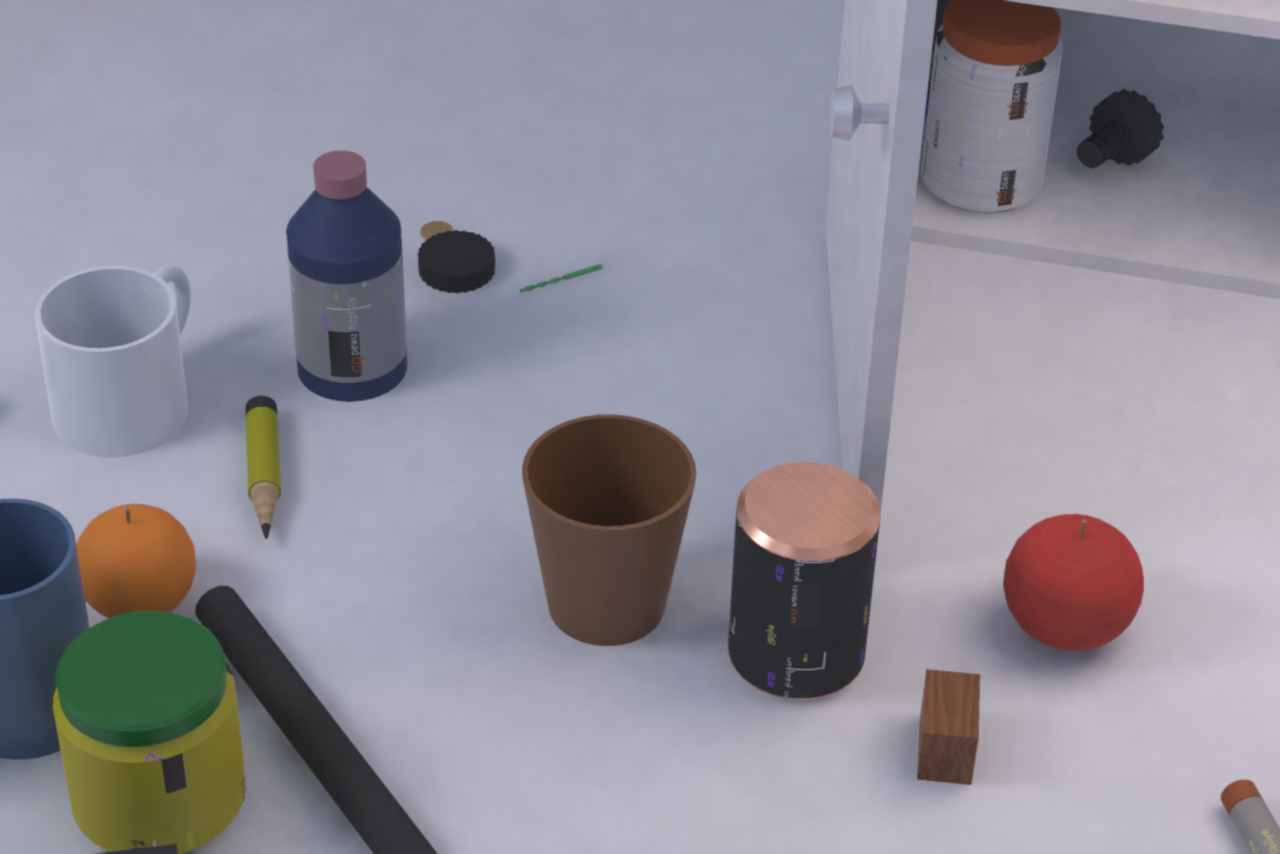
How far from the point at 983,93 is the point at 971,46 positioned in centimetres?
3.2

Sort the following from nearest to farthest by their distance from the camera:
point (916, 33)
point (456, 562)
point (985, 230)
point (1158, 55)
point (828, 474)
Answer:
1. point (916, 33)
2. point (828, 474)
3. point (456, 562)
4. point (985, 230)
5. point (1158, 55)

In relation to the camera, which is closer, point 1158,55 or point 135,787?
point 135,787

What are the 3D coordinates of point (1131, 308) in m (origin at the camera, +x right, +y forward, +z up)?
(0.310, 1.659, 0.075)

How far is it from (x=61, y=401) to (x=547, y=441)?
1.001ft

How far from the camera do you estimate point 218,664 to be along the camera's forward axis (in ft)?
4.181

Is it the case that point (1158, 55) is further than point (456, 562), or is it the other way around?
point (1158, 55)

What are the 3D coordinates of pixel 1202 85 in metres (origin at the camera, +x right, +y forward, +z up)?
(0.388, 1.816, 0.235)

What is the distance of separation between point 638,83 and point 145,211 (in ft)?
1.178

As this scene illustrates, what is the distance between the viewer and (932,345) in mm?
1627

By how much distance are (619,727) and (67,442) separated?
0.389m

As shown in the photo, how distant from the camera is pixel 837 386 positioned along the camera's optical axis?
158.4 centimetres

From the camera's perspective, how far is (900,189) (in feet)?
4.269

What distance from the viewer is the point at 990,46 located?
1630mm

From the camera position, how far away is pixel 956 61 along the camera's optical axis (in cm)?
164.8

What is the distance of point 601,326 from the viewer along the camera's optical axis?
5.361ft

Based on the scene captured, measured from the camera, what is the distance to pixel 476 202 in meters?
1.730
